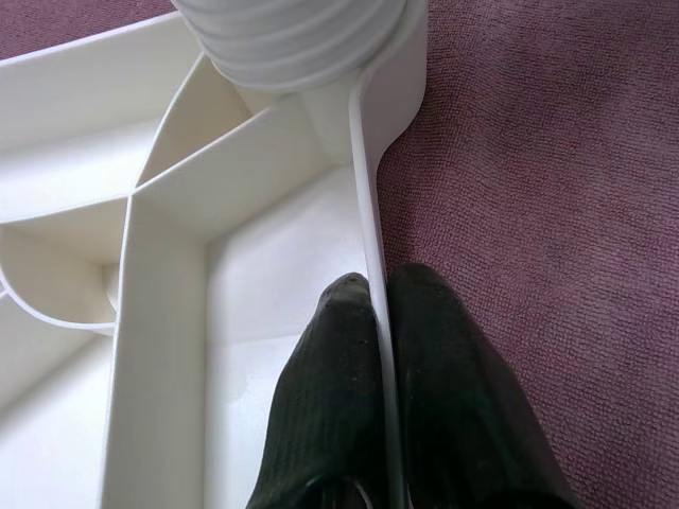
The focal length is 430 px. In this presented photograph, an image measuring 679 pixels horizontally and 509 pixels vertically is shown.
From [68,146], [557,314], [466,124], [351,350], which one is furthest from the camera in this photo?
[68,146]

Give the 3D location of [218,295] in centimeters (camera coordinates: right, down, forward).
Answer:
(-4.1, 1.3, 13.8)

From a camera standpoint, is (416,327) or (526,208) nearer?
(416,327)

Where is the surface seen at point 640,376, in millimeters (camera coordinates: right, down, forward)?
(65, 27, 96)

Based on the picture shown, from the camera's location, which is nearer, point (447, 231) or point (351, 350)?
point (351, 350)

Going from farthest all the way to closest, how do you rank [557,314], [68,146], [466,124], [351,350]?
[68,146] > [466,124] > [557,314] > [351,350]

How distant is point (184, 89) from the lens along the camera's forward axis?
0.421 ft

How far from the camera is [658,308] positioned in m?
0.100

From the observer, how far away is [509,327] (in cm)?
10.7

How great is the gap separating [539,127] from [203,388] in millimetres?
126

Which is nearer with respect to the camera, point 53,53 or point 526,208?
point 526,208

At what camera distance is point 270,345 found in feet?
0.414

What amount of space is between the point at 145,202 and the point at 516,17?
0.131 m

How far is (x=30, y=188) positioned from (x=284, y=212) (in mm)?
126

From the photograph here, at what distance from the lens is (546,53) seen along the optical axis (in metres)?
0.134

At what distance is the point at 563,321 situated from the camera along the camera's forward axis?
10.4 cm

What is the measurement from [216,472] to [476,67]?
14.5cm

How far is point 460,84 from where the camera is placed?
0.453ft

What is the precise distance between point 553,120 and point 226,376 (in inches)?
4.81

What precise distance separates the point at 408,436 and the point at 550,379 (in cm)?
5.5

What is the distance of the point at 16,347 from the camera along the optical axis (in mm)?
135

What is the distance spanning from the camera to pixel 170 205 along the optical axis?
5.05 inches

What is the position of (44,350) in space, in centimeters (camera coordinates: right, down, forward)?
(-9.9, 3.1, 14.0)
